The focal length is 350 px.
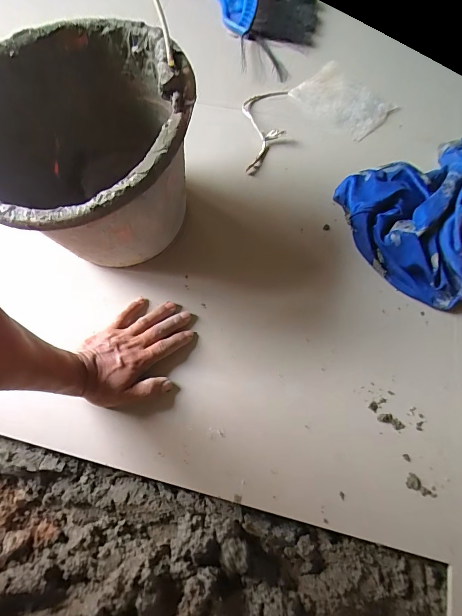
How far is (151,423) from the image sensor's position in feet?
1.38

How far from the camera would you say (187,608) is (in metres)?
0.32

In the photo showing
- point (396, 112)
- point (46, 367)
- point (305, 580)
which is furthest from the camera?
point (396, 112)

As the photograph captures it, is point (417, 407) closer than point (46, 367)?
No

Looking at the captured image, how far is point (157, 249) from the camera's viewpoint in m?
0.48

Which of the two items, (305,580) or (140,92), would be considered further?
(140,92)

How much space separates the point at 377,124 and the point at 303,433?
1.697ft

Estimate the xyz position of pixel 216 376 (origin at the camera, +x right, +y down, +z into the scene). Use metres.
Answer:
(-0.018, 0.088, 0.442)

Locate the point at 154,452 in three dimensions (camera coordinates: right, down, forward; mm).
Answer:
(-90, 169, 407)

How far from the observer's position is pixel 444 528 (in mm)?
373

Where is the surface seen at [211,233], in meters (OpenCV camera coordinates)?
(-0.036, -0.136, 0.637)

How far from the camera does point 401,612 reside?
1.165ft

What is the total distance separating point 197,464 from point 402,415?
250mm

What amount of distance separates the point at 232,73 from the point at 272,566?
29.96 inches

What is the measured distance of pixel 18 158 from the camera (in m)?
0.50

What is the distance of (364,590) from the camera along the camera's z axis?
358 mm

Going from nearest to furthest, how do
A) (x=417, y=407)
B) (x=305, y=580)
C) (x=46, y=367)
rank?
(x=46, y=367) < (x=305, y=580) < (x=417, y=407)

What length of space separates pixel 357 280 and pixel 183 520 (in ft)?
1.23

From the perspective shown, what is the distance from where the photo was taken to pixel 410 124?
23.06 inches

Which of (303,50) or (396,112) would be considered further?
(303,50)

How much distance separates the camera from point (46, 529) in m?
0.41

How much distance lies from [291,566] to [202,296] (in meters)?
0.34

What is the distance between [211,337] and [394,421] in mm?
246
